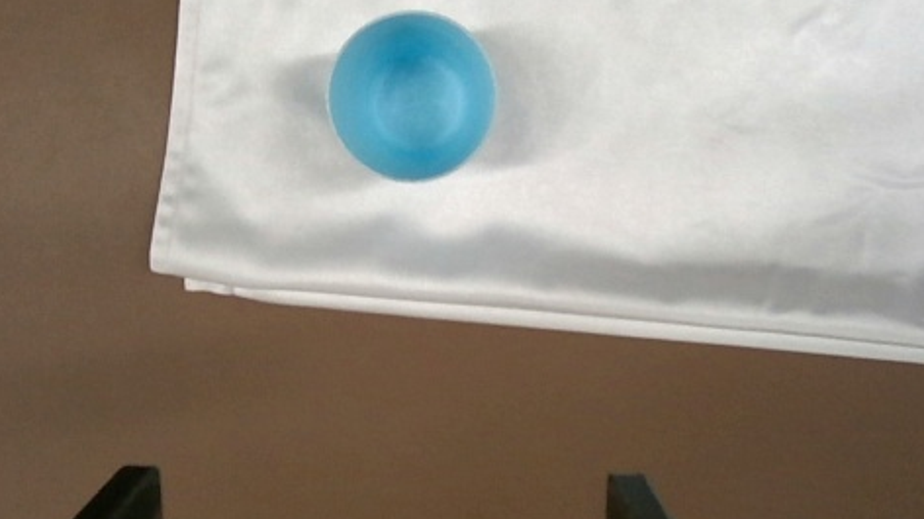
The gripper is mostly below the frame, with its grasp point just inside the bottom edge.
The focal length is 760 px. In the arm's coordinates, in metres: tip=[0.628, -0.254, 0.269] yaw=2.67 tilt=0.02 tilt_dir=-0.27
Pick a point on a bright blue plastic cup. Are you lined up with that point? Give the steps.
Bright blue plastic cup: pixel (412, 98)
Going straight down, the gripper lands at: (423, 287)
Gap right in the picture ≈ -0.004 m
Gap up in the picture ≈ 0.105 m
Picture right, in the arm's axes = (cos(yaw), sin(yaw)) = (cos(2.67), sin(2.67)) = (-0.891, 0.454)
Picture up, in the arm's axes = (-sin(yaw), cos(yaw)) = (-0.454, -0.891)
Move = gap right × picture right + gap up × picture up = -0.004 × (-0.891, 0.454) + 0.105 × (-0.454, -0.891) = (-0.044, -0.095) m
New position = tip + move = (0.628, -0.254) + (-0.044, -0.095) = (0.584, -0.349) m
Length of the move = √((-0.044)² + (-0.095)²) = 0.105 m
Lined up (within 0.02 m)? 0.105 ≥ 0.02, so no
